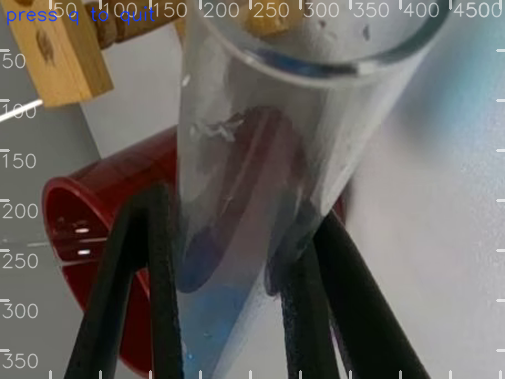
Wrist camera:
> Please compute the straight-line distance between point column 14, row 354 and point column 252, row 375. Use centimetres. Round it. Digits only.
15
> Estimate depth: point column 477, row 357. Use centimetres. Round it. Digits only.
26
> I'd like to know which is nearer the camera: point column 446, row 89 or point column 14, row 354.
point column 446, row 89
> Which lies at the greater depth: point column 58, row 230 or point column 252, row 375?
point column 252, row 375
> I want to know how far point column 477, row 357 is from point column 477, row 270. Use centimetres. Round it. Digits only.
4
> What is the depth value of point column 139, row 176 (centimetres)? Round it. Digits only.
24
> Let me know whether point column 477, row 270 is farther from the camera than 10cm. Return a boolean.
true
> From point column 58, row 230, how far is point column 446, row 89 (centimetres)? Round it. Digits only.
15
